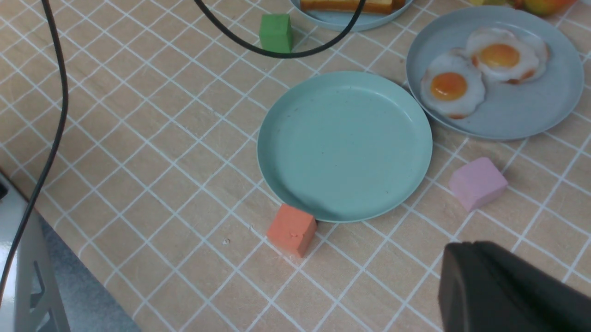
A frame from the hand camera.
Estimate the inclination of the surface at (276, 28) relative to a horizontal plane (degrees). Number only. 2
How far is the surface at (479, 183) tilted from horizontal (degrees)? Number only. 1
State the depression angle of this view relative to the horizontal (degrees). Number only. 61
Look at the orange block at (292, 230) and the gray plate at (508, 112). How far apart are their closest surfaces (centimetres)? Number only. 17.7
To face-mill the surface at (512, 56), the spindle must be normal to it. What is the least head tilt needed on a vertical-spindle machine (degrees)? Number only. 5
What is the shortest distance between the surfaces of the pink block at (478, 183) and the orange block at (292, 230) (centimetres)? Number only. 13.7
